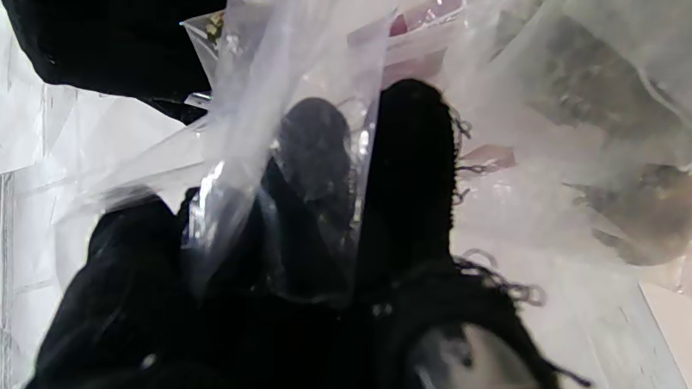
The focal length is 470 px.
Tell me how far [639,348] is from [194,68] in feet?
1.448

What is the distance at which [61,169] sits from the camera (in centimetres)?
52.2

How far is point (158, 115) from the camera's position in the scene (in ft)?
1.729

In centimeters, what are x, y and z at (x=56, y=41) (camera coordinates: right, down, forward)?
(-10.5, -5.5, 15.5)

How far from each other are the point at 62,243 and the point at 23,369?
0.142m

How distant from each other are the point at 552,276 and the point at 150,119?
17.74 inches

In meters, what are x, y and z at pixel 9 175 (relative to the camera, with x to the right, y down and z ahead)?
(-0.419, -0.023, 0.526)

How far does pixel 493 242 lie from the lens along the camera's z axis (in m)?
0.475

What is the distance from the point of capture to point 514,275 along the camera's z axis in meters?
0.465

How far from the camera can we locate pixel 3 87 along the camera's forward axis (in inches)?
21.92

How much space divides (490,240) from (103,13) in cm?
39.9

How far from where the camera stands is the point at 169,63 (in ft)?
0.634

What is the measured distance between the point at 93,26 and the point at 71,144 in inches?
17.18

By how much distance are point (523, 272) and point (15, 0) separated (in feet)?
1.449

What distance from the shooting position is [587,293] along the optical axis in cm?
45.9

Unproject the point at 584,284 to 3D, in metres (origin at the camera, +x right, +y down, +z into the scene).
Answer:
(0.209, 0.080, 0.461)

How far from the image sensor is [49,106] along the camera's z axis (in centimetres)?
54.4

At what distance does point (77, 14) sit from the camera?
0.523 ft
